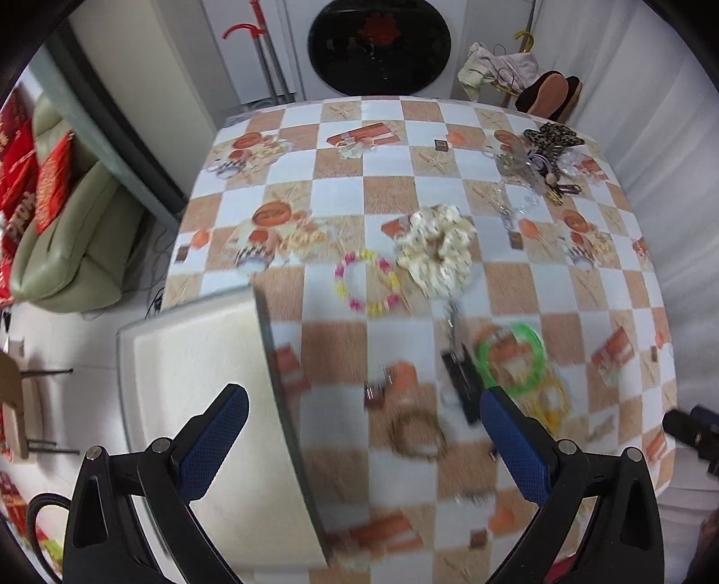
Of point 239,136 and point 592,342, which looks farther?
point 239,136

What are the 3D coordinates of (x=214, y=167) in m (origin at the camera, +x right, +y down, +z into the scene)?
(-0.241, -0.226, 0.362)

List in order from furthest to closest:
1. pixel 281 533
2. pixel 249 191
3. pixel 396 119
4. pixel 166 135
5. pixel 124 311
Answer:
pixel 124 311
pixel 166 135
pixel 396 119
pixel 249 191
pixel 281 533

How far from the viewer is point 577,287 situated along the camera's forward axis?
0.285 m

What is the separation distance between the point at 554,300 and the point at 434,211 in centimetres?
18.6

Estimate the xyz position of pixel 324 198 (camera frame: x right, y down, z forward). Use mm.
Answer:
(-48, -137, 331)

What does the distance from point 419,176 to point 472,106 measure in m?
0.234

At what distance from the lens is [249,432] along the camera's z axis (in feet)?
0.814

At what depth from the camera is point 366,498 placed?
0.751ft

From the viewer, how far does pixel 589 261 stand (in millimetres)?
295

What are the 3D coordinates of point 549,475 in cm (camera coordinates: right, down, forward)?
(5.3, 4.8, 5.5)

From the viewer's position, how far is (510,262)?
29.8cm

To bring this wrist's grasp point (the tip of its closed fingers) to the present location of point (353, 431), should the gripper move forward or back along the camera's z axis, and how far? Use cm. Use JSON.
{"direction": "forward", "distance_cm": 12.1}

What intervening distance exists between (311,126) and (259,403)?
407 mm

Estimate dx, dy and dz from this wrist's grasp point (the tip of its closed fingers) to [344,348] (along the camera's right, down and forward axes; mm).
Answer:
(-17, 7, 146)

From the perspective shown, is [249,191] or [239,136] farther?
[239,136]

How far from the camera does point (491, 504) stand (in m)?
0.217

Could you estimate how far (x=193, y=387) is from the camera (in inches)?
10.28

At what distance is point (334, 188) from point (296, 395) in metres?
0.255

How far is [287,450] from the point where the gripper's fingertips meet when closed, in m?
0.151

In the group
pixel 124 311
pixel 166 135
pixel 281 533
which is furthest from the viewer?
pixel 124 311

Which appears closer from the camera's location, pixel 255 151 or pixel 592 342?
pixel 592 342

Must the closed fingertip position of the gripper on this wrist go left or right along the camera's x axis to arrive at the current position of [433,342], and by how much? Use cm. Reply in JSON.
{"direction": "right", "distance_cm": 7.2}

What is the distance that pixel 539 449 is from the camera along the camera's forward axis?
6.4cm

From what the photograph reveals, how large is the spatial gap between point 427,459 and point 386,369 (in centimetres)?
10.2

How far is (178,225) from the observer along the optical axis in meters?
0.933

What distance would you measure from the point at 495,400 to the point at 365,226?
0.262 metres
